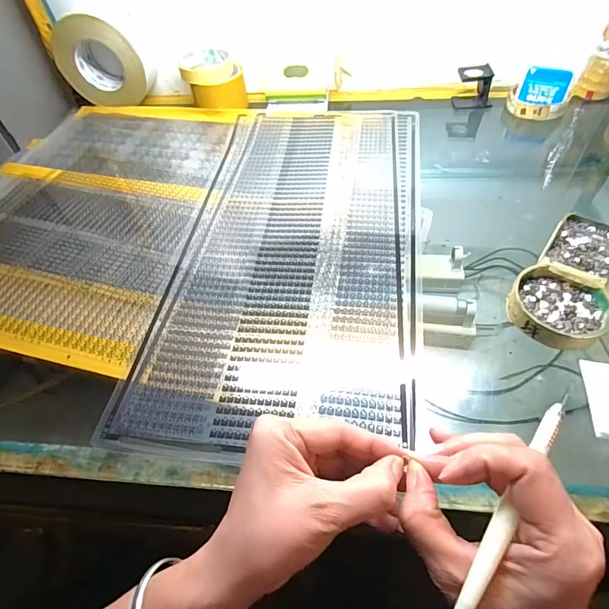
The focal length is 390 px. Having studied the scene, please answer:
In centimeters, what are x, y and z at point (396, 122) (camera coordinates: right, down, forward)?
(13.6, -26.9, 57.8)

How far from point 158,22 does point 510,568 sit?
2.678ft

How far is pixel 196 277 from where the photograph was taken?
0.421m

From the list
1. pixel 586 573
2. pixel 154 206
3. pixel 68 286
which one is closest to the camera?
pixel 586 573

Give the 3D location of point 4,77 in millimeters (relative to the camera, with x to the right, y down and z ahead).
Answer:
(-593, -448, 772)

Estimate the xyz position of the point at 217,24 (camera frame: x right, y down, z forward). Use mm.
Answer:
(-149, -480, 670)

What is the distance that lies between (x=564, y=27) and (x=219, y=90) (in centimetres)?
54.7

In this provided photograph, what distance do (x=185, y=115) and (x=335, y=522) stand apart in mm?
663

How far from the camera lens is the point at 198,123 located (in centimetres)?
64.1

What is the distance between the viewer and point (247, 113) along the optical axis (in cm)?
62.5

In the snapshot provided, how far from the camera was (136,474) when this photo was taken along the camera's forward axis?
0.312 metres

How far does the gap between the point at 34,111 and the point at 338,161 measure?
723 mm

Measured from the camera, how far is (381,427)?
0.304 m

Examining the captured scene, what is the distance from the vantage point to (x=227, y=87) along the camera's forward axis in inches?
25.12

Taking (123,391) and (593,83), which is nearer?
(123,391)

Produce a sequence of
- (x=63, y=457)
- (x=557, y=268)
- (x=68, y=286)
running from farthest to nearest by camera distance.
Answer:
(x=68, y=286) → (x=557, y=268) → (x=63, y=457)

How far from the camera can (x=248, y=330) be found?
0.371 metres

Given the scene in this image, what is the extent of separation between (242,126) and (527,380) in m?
0.549

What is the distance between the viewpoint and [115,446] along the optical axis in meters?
0.316

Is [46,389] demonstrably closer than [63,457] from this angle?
No

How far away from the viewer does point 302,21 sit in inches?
27.20

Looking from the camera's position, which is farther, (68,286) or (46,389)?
(46,389)

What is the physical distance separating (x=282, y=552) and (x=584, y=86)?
0.766 metres
